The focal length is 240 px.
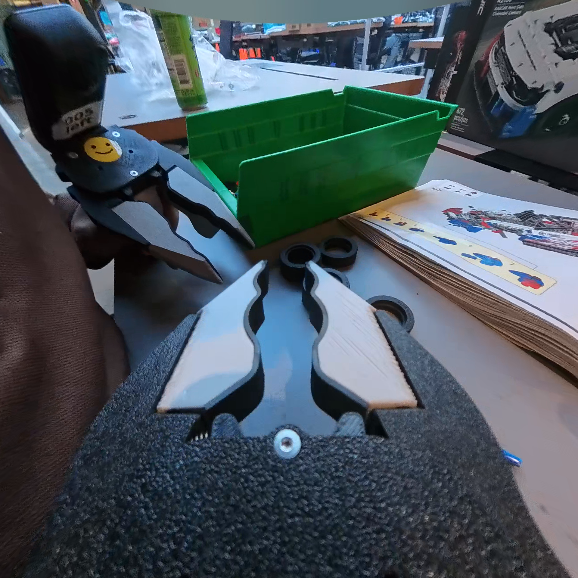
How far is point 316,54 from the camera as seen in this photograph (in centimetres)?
302.3

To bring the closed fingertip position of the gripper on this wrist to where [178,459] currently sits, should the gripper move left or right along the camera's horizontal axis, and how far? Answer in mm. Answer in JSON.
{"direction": "left", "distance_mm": 22}

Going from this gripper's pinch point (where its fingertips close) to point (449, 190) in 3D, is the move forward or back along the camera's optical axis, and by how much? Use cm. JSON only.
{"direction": "forward", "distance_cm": 19.1}

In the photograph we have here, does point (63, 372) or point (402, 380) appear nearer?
point (402, 380)

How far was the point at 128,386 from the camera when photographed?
6.7 cm

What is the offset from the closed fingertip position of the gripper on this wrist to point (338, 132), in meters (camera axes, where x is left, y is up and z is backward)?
(-0.092, 0.276, -0.298)

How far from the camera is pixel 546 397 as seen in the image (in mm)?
164

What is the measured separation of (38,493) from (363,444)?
7.38 inches

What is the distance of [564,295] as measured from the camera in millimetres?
178

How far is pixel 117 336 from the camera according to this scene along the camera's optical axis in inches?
8.25

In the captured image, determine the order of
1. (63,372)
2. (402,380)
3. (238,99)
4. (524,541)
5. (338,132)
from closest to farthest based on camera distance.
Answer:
(524,541) < (402,380) < (63,372) < (338,132) < (238,99)

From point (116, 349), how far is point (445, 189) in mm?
437

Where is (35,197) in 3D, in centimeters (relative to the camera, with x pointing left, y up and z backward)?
(18.8, 6.8, -18.0)

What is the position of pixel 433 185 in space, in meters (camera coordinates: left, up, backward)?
(-0.215, 0.154, -0.360)

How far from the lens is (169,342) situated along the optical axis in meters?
0.081

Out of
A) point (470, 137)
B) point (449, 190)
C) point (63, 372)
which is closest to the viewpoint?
point (63, 372)

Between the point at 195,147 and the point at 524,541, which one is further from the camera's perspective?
the point at 195,147

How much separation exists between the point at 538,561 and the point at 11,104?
673.3 centimetres

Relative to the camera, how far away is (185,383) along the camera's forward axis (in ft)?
0.224

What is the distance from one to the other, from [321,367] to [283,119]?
0.439 metres

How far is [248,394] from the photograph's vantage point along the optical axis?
7.0 cm

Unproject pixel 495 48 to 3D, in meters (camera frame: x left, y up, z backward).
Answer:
(-0.345, 0.402, -0.405)

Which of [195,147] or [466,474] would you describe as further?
[195,147]

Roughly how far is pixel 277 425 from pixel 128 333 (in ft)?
0.523

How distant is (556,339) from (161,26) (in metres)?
0.646

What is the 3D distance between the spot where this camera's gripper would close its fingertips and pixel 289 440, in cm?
10.9

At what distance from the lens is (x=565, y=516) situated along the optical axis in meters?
0.126
